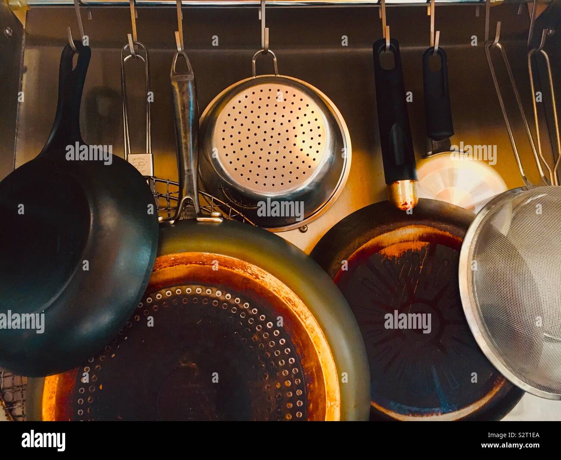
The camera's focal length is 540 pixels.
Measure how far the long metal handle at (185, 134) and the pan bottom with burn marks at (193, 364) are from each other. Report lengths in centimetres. 23.8 cm
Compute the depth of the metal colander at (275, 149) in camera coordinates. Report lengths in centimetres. 60.1 cm
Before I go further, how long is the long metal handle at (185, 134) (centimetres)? 17.6 cm
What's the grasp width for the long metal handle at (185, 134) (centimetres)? 2.3 cm
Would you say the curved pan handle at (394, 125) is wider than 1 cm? yes
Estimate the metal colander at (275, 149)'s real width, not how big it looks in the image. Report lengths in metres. 0.172 m
